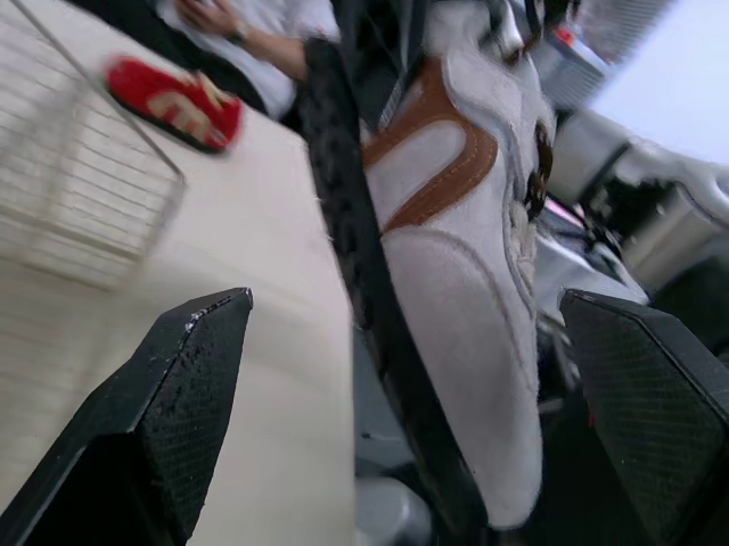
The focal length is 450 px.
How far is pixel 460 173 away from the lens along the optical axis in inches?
4.76

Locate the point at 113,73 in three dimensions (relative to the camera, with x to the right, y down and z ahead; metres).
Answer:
(-0.270, -0.209, 0.465)

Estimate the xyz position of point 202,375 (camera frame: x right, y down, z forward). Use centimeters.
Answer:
(-2.7, 1.7, 7.3)

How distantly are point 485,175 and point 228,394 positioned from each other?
0.274 ft

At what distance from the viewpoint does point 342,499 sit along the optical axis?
305 millimetres

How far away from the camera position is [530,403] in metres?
0.10

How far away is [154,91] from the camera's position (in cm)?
47.6

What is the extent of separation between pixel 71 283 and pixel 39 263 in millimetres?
23

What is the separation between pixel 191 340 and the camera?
0.230 feet

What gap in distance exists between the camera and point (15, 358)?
0.812 feet

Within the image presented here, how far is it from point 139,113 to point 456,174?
1.566 feet

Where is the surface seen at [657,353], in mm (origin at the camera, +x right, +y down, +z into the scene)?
(45, 13, 69)

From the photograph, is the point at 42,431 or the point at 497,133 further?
the point at 42,431

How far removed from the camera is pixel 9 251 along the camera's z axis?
0.29 metres

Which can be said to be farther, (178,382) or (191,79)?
(191,79)

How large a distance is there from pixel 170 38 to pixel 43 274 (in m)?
0.71

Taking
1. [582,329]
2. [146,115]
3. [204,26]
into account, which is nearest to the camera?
[582,329]

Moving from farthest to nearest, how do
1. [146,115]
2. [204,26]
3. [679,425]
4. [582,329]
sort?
[204,26] → [146,115] → [582,329] → [679,425]

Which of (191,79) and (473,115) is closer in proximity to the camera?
(473,115)

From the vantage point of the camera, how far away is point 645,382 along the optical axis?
0.236ft

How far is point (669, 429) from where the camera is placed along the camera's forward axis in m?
0.07

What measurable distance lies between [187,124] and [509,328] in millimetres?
492

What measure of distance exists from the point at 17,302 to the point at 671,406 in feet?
1.09
